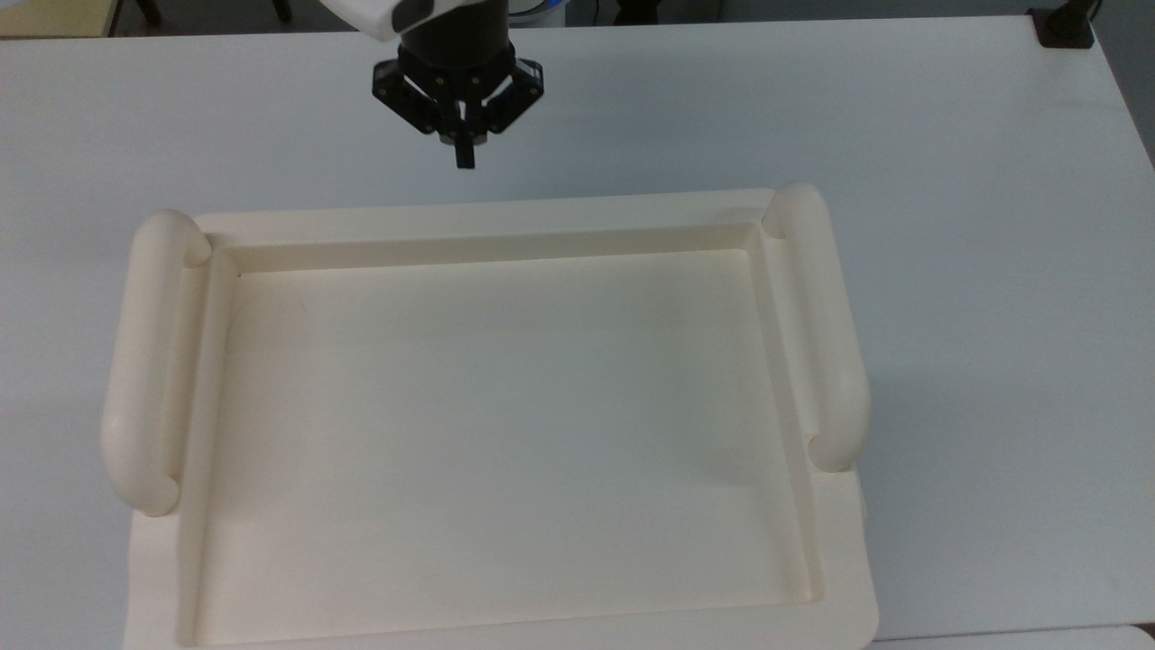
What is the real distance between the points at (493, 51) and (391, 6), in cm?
10.0
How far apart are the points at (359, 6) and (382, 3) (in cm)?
1.3
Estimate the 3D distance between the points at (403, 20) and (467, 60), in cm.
7.2
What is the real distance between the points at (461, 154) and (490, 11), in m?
0.15
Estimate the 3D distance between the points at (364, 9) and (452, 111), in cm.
15.2
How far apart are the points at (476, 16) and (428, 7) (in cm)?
4.3
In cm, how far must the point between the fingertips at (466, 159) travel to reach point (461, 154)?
2.0
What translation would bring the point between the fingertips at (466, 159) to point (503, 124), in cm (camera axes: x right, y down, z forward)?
3.5, -1.7, -4.9
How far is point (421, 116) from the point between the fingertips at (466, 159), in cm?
6.8
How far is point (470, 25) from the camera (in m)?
0.52
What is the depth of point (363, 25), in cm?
46.3
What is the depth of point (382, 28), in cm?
46.6
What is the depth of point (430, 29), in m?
0.52
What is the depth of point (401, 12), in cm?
46.9
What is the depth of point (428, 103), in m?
0.63
